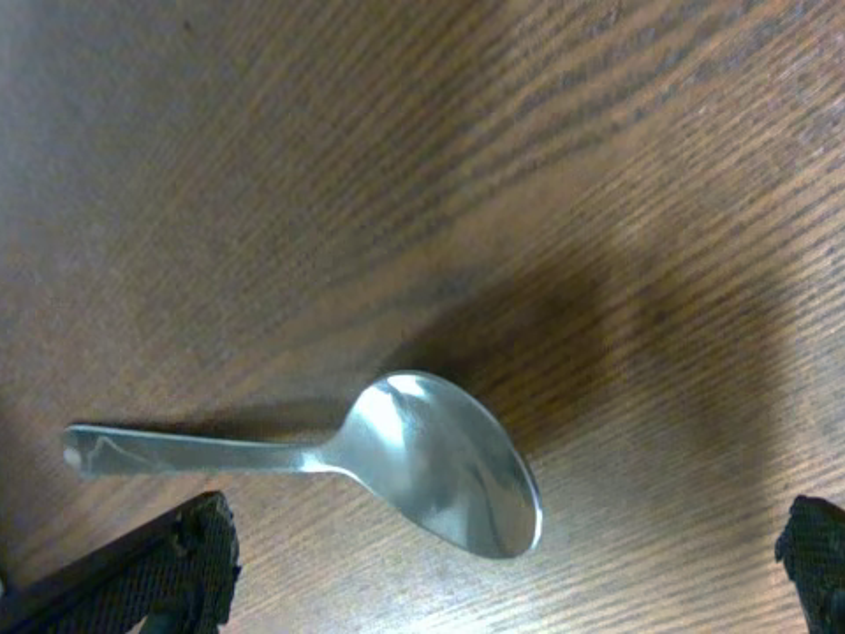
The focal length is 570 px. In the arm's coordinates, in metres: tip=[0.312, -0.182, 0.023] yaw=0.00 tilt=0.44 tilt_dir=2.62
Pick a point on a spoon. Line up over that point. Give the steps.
Spoon: at (421, 446)
Spot straight below the gripper: (565, 445)
Error right in the image ≈ -0.033 m
Error up in the image ≈ -0.003 m
Image right, in the arm's axes = (cos(yaw), sin(yaw)) = (cos(0.00), sin(0.00)) = (1.000, 0.000)
Image up, in the arm's axes = (-sin(yaw), cos(yaw)) = (0.000, 1.000)
Move = error right × image right + error up × image up = -0.033 × (1.000, 0.000) + (-0.003) × (0.000, 1.000) = (-0.033, -0.003) m
Goal = tip + move = (0.312, -0.182) + (-0.033, -0.003) = (0.279, -0.185) m
Distance to move = √((-0.033)² + (-0.003)²) = 0.033 m
Already lined up (within 0.02 m)? 0.033 ≥ 0.02, so no
